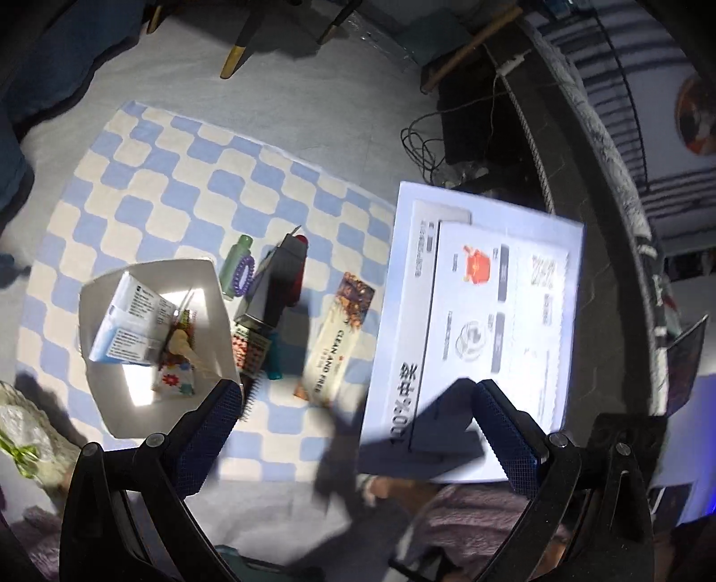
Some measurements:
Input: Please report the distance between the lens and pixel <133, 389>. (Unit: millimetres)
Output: Roughly 314mm.
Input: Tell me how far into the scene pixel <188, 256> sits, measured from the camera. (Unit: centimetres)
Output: Depth: 41.0cm.
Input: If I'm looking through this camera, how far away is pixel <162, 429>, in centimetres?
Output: The depth is 33.3cm.
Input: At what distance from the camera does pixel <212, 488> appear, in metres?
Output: That's 0.368m.
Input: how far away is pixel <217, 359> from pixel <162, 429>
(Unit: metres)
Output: Somewhere around 0.158m.
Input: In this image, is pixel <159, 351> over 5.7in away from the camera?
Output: Yes
